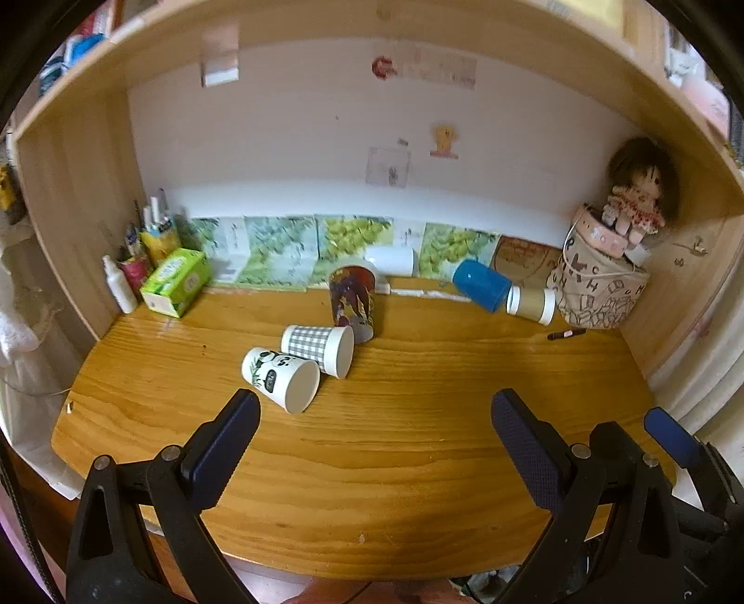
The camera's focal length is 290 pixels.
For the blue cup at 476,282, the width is 6.6 centimetres.
